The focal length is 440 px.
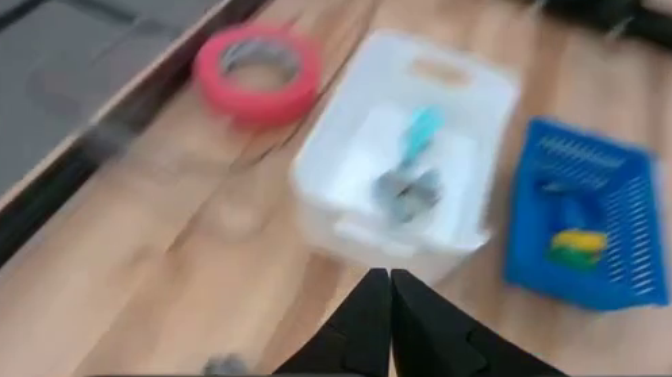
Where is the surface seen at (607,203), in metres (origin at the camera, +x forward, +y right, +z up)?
(0.407, 0.260, -0.014)

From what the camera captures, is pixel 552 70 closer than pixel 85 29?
Yes

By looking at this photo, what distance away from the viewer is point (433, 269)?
0.310 m

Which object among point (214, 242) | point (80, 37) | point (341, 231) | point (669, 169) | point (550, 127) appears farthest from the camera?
point (80, 37)

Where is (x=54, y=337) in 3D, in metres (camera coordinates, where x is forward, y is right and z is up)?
(0.295, -0.190, -0.101)

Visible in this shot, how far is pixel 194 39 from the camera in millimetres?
469

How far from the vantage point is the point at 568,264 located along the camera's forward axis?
1.177 ft

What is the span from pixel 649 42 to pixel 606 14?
7.8cm

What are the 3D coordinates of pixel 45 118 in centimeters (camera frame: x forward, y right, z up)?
(140.9, -91.3, 22.0)

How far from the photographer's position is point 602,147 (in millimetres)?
387

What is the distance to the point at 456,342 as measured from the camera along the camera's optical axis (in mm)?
66

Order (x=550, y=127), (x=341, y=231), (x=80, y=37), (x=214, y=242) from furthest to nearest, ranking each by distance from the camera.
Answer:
1. (x=80, y=37)
2. (x=550, y=127)
3. (x=214, y=242)
4. (x=341, y=231)

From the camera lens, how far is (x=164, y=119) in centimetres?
41.9

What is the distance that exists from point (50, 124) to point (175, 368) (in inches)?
54.76

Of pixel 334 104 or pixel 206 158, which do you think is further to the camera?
pixel 206 158

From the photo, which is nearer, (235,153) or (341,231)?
(341,231)

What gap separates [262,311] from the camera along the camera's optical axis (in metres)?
0.322

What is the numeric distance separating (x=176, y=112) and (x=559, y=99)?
0.421 meters

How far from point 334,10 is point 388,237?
1.189 ft

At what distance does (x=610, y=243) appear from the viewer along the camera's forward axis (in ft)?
1.246

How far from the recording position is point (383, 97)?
448mm

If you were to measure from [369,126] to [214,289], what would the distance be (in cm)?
21.7

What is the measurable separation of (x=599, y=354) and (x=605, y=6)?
0.474 meters
